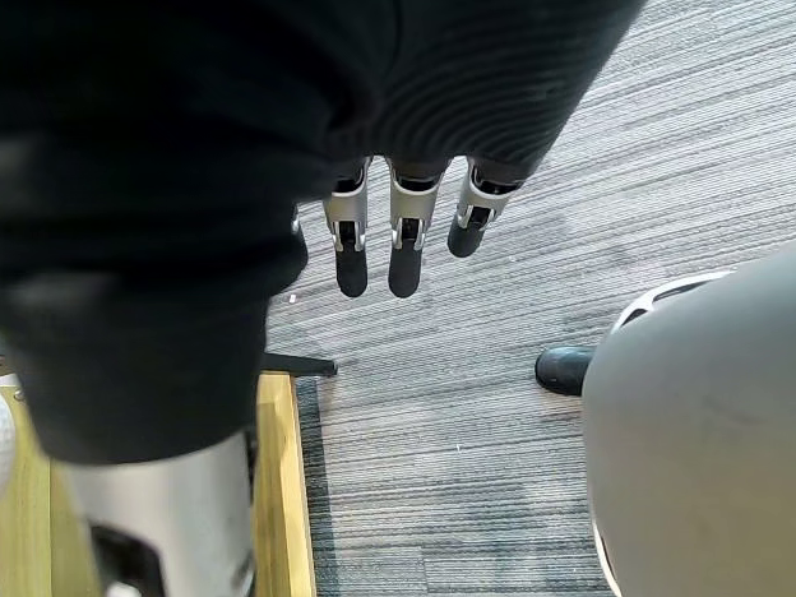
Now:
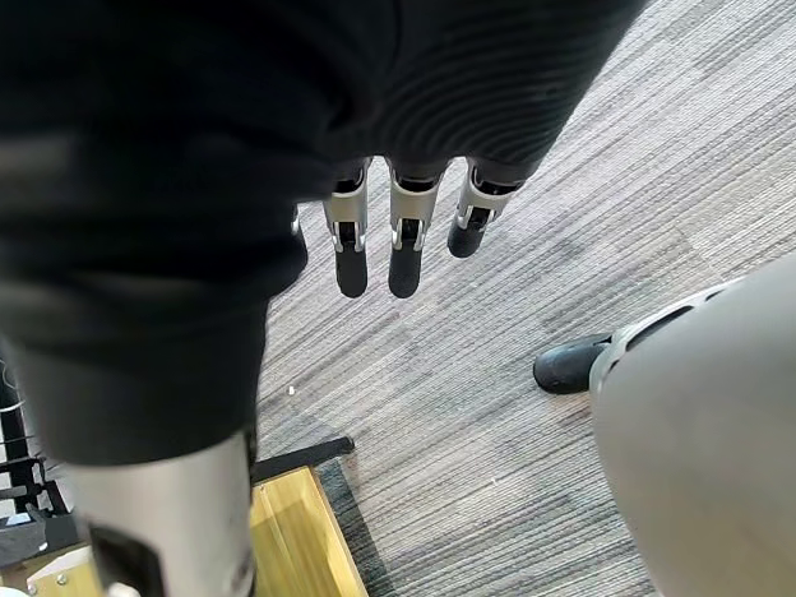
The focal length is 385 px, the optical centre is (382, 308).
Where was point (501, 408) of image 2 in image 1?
[491, 386]
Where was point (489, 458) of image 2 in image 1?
[461, 426]
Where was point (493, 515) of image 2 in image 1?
[445, 478]
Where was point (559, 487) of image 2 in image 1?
[516, 474]
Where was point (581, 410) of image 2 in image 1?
[566, 412]
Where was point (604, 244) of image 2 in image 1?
[656, 265]
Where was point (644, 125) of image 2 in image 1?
[746, 161]
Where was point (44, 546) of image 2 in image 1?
hidden
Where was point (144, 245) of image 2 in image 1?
on the gripper
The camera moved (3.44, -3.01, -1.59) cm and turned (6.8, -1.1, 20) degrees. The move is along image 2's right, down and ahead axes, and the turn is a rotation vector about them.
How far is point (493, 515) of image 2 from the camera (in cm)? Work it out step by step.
Match in image 1: (445, 478)
Lens distortion: small
Without the rotation = (445, 478) rotated by (-6.8, 1.1, -20) degrees = (522, 500)
Parallax in x = 522 − 493 = 29 px
Pixels from centre = 522 − 382 = 140 px
Depth = (focal length × move right − pixels from centre × move ahead) ÷ parallax = (385 × 3.44 − 140 × (-1.59)) ÷ 29 = (1324.4 − (-222.6)) ÷ 29 = 1547 ÷ 29 = 53.3 cm
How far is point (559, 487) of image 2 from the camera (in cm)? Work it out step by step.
Match in image 1: (516, 474)
Lens distortion: small
Without the rotation = (516, 474) rotated by (-6.8, 1.1, -20) degrees = (592, 470)
Parallax in x = 592 − 559 = 33 px
Pixels from centre = 592 − 382 = 210 px
Depth = (focal length × move right − pixels from centre × move ahead) ÷ parallax = (385 × 3.44 − 210 × (-1.59)) ÷ 33 = (1324.4 − (-333.9)) ÷ 33 = 1658.3 ÷ 33 = 50.3 cm
